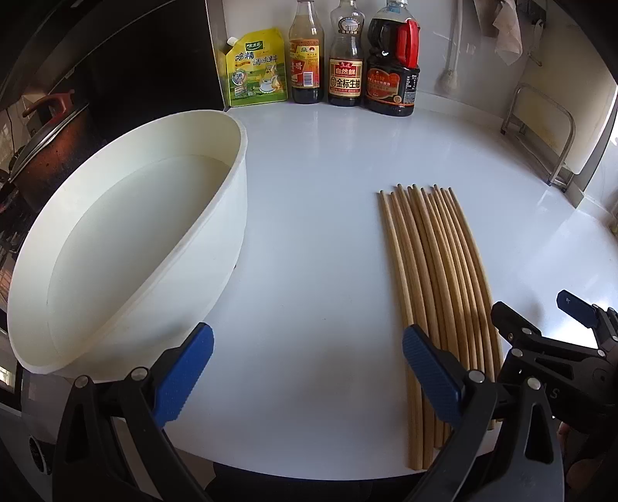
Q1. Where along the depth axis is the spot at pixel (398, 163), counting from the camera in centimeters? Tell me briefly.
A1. Approximately 25.9cm.

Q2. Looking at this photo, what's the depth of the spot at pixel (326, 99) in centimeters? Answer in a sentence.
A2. I'd estimate 39.6cm.

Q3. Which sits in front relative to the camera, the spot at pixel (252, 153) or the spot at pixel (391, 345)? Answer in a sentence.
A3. The spot at pixel (391, 345) is in front.

